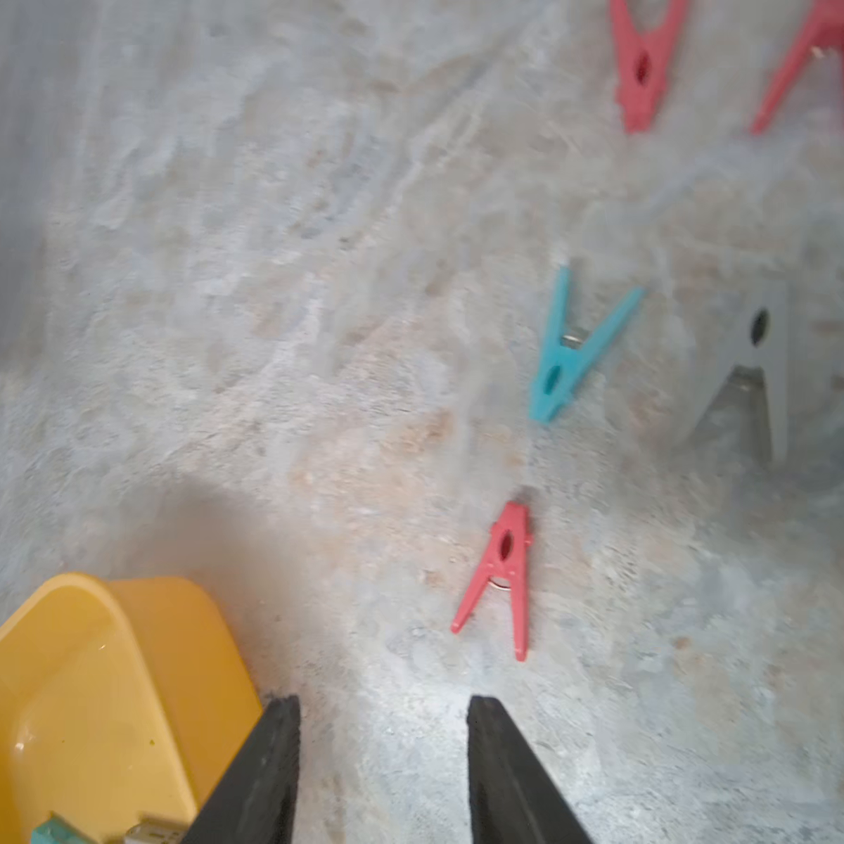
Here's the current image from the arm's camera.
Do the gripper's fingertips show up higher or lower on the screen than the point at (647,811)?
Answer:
higher
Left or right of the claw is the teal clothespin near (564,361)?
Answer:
right
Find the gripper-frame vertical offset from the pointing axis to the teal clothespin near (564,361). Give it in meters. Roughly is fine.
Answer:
0.03 meters up
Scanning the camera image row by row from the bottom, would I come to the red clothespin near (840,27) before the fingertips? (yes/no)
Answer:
no
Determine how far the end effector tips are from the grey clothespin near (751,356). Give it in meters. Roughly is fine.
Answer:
0.15 meters
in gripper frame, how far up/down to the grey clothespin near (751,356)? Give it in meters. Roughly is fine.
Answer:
0.04 meters up
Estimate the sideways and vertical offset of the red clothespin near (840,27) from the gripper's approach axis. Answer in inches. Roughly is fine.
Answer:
6 inches right, 5 inches up
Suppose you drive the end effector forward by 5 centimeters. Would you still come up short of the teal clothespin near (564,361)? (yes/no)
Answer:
yes
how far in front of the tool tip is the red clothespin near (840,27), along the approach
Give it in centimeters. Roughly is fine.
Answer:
12 centimeters
